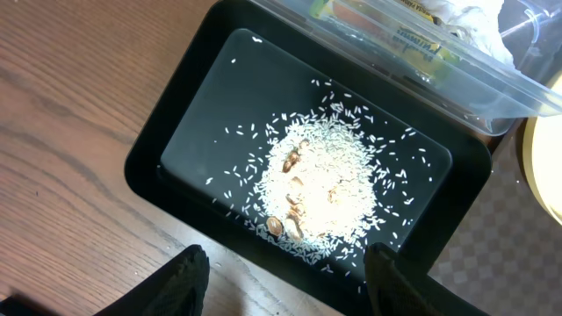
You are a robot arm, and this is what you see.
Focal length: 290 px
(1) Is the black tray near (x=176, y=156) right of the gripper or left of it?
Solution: Left
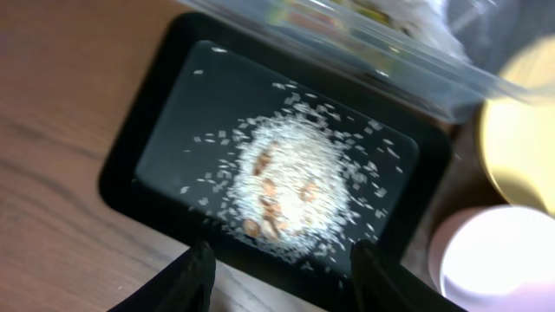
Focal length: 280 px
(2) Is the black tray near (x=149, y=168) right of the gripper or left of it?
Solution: Left
